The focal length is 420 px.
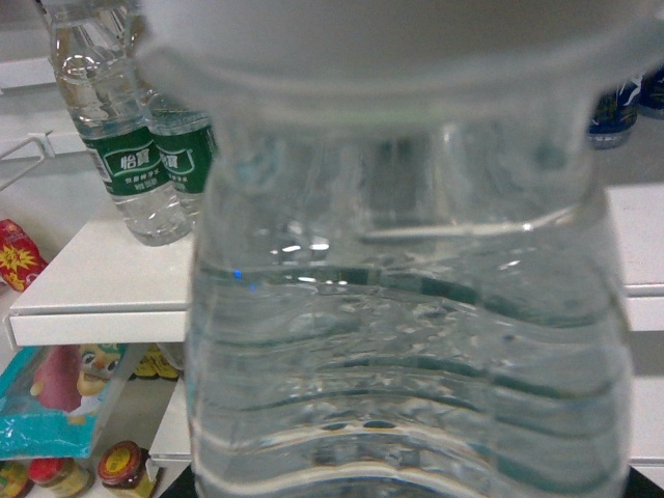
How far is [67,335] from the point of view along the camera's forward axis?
367mm

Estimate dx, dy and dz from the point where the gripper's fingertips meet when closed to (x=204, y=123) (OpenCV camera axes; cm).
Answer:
(-11.7, -13.2, 22.9)

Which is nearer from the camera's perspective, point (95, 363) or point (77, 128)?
point (77, 128)

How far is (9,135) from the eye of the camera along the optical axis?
624 millimetres

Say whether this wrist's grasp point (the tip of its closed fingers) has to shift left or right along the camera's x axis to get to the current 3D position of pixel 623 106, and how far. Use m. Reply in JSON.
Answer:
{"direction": "right", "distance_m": 0.284}

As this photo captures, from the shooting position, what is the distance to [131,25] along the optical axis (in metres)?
0.32

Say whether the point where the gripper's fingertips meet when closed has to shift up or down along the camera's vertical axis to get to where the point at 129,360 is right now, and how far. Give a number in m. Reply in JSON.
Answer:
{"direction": "down", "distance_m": 0.130}

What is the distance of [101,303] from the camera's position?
36.1 cm

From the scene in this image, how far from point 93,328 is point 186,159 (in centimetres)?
17.0

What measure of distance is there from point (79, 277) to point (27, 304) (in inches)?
1.82

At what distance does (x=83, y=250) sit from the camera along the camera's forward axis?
0.43 meters

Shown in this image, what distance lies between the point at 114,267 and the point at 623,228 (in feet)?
1.52

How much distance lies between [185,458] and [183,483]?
56.0cm

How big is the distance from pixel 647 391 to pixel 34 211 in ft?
3.27

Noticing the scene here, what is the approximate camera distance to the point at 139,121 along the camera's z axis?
0.35 m

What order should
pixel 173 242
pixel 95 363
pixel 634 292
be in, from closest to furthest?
pixel 634 292
pixel 173 242
pixel 95 363

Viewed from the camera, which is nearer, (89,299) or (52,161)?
(89,299)

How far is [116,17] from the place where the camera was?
313mm

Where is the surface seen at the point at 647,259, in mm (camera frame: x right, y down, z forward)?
(240, -1, 321)

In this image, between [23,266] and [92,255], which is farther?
[23,266]

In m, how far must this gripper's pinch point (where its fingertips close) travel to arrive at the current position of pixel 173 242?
0.37

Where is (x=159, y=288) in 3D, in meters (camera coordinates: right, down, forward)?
(-0.159, 0.025, 0.365)

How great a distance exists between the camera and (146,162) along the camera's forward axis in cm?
36.4

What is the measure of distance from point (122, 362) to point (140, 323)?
0.991 ft

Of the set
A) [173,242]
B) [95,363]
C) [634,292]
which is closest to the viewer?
[634,292]

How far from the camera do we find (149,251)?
1.355ft

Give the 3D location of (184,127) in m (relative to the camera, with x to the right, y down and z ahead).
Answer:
(-0.124, -0.106, 0.327)
